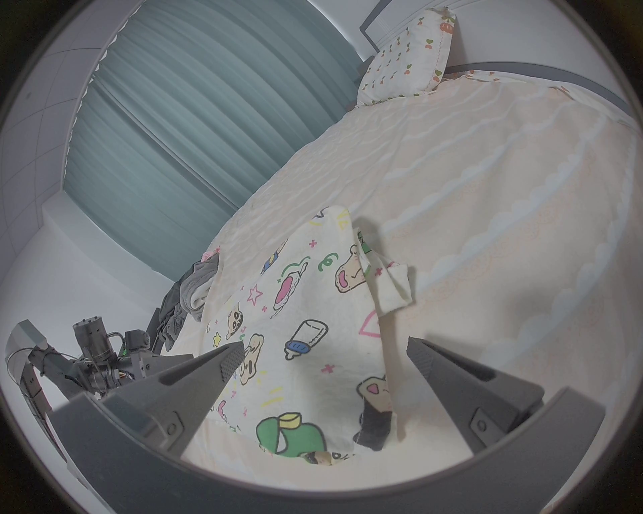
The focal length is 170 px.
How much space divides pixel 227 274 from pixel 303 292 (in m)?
0.40

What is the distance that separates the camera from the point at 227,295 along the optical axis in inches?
14.50

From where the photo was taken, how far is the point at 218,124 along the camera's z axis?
3.475 feet

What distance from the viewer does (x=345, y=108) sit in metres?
1.16

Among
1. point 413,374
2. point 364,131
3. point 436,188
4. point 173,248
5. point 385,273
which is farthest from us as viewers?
point 173,248

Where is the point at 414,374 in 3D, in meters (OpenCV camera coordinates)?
(0.060, 0.075, 0.091)

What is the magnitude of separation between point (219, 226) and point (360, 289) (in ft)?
6.20

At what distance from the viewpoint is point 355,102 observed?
42.97 inches

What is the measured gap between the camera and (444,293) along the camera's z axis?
0.356 feet

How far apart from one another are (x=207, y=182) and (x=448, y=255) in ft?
5.96

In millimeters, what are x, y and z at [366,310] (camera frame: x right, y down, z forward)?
(32, 37, 117)

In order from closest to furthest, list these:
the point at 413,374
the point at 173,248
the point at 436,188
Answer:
1. the point at 413,374
2. the point at 436,188
3. the point at 173,248

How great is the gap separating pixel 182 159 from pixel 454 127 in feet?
6.15

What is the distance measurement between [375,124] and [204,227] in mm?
1833

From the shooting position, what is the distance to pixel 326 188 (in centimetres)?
35.4

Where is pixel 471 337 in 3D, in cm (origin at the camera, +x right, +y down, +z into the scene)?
(9.3, 4.9, 8.1)

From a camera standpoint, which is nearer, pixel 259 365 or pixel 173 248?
pixel 259 365

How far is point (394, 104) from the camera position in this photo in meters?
0.45

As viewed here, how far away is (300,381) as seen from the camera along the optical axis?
9.3 cm

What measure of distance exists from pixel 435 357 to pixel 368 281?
0.251 feet

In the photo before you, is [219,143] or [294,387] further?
[219,143]

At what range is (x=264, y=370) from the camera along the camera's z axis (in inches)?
4.38
